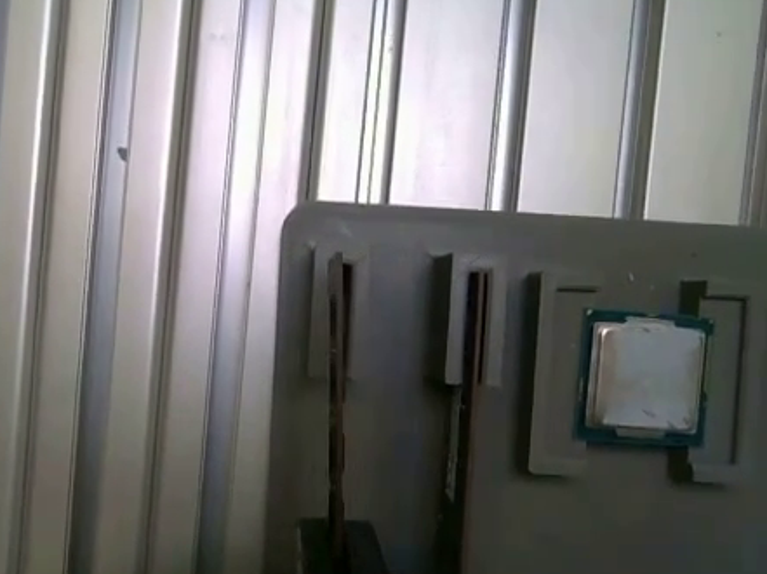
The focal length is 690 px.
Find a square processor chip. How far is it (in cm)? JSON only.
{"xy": [640, 392], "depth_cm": 19.0}
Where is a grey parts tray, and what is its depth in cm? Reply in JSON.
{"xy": [687, 547], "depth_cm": 20.4}
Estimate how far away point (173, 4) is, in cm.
20.5
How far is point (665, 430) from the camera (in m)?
0.191
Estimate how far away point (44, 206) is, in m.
0.207
